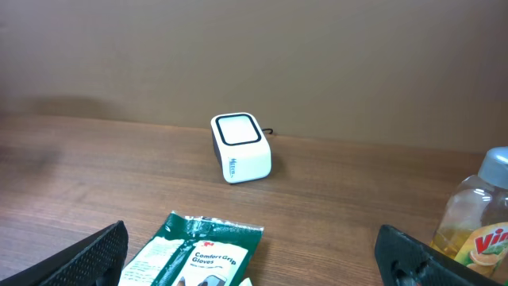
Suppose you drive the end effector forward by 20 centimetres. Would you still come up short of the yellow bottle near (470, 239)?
no
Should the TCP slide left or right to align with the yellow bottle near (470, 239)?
right
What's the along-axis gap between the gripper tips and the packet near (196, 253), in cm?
13.8 centimetres
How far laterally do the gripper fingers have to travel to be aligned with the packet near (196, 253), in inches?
left: 2.5 inches
